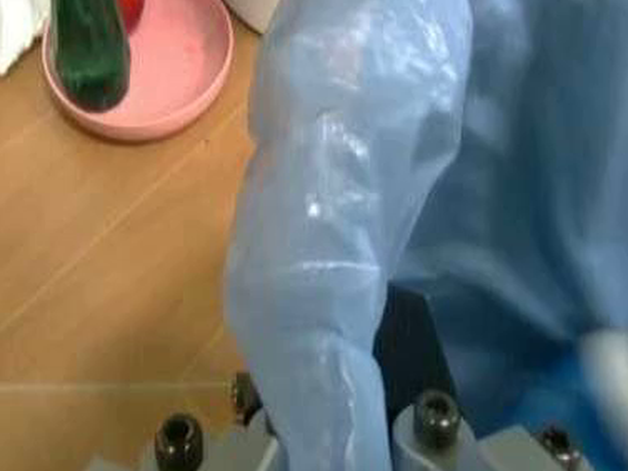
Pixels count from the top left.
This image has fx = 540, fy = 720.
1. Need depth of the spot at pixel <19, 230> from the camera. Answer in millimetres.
501 millimetres.
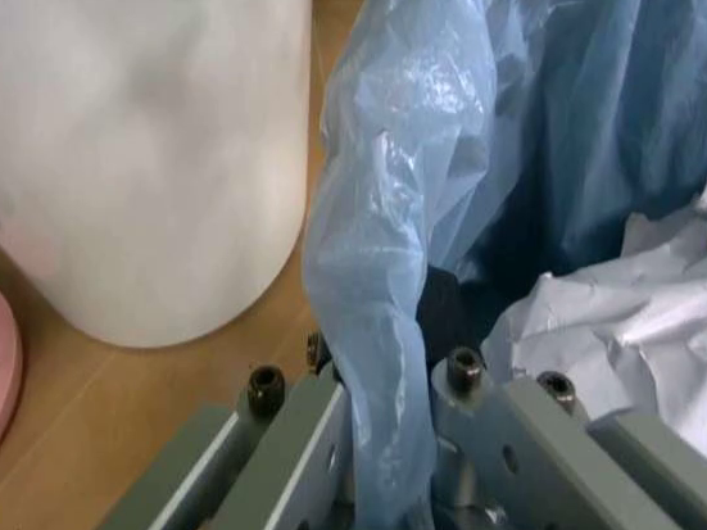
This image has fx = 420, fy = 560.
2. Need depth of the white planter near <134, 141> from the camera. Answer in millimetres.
268 millimetres.
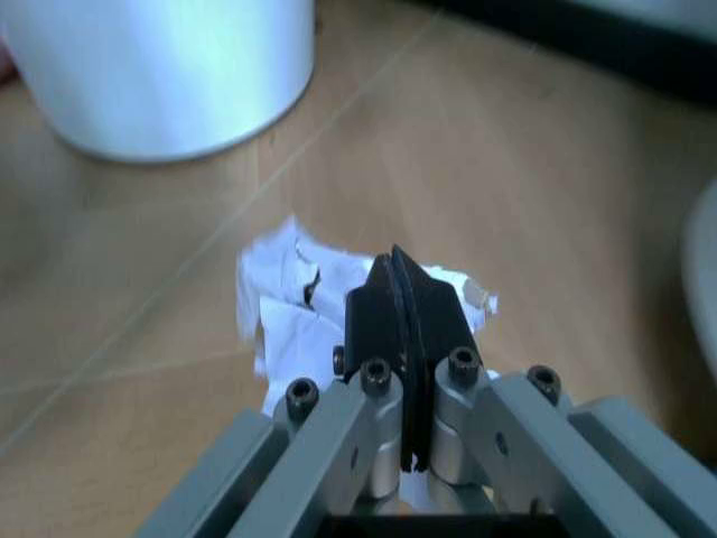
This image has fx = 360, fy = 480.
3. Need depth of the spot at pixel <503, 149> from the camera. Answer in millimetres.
425 millimetres.
